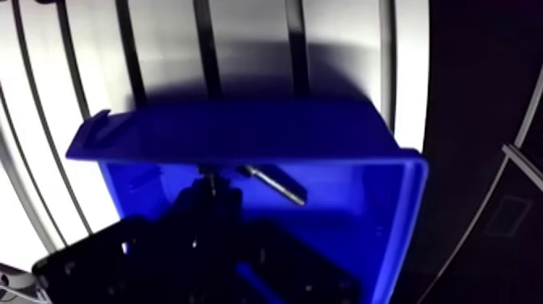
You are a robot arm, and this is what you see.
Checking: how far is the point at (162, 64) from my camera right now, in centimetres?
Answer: 17.0 centimetres
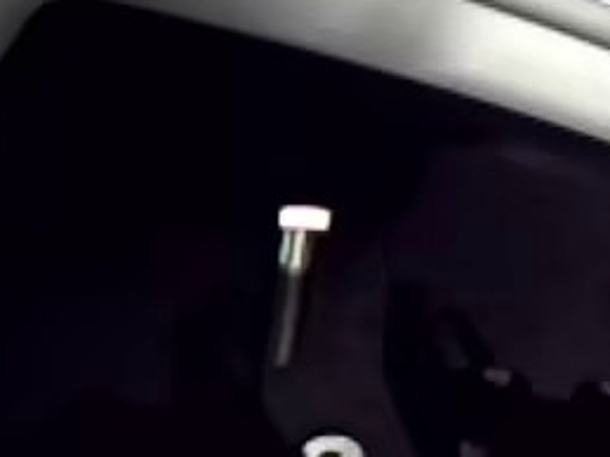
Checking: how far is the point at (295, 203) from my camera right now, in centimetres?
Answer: 19.5 centimetres
